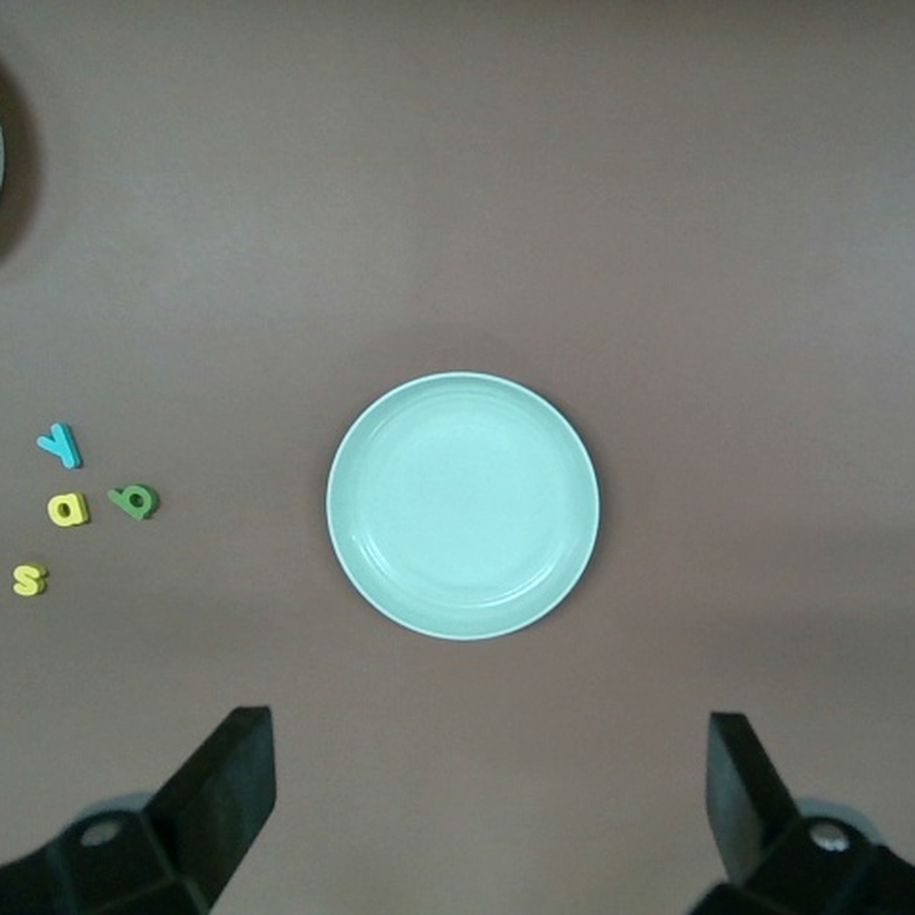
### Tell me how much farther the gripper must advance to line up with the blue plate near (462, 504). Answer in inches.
The approach depth from the fingertips to the blue plate near (462, 504) is about 15.5 inches.

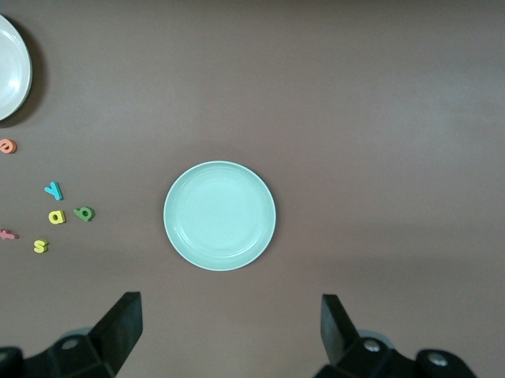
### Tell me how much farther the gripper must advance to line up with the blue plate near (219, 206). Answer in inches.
The approach depth from the fingertips to the blue plate near (219, 206) is about 15.6 inches.

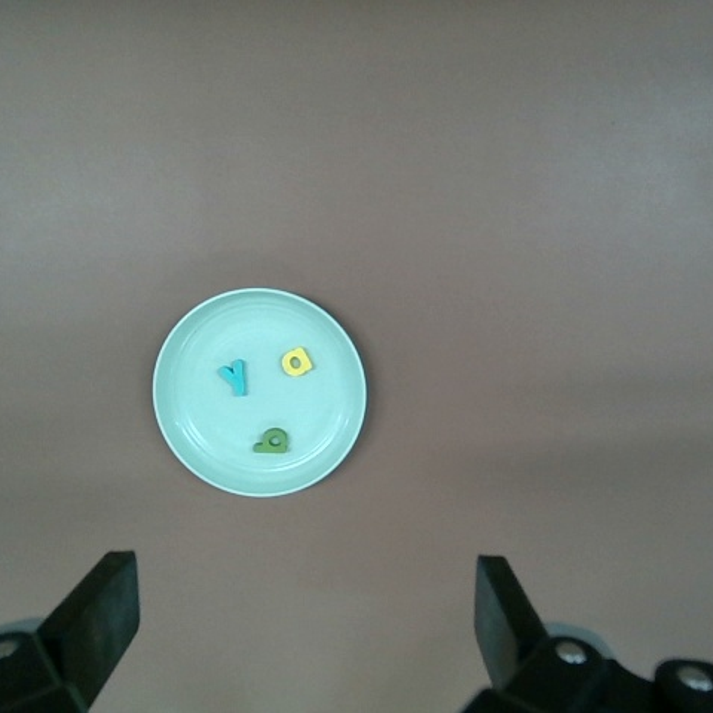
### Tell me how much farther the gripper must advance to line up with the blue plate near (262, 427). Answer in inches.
The approach depth from the fingertips to the blue plate near (262, 427) is about 15.5 inches.

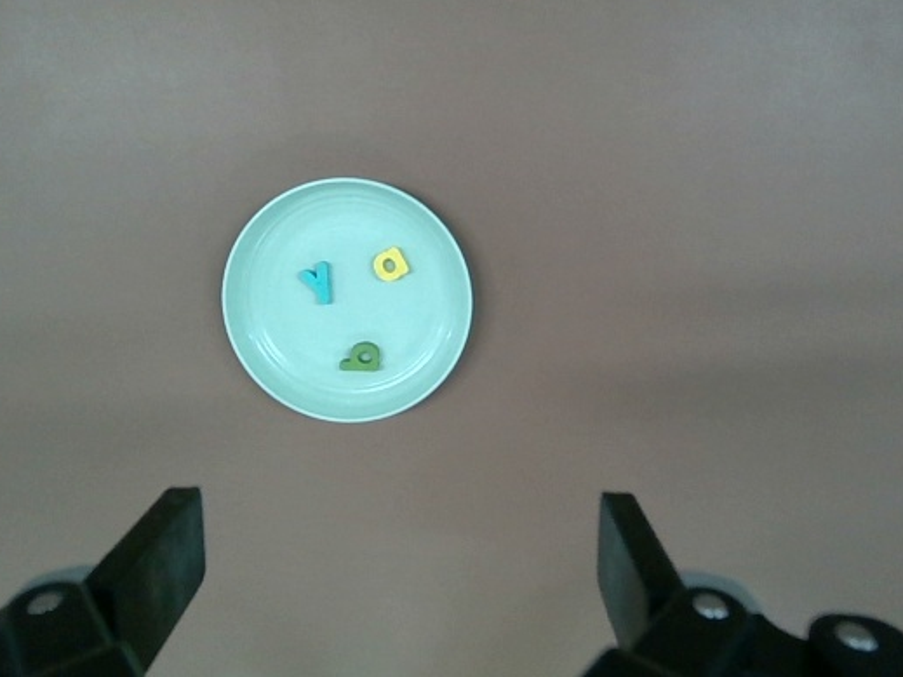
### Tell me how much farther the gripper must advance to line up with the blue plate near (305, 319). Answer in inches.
The approach depth from the fingertips to the blue plate near (305, 319) is about 15.5 inches.

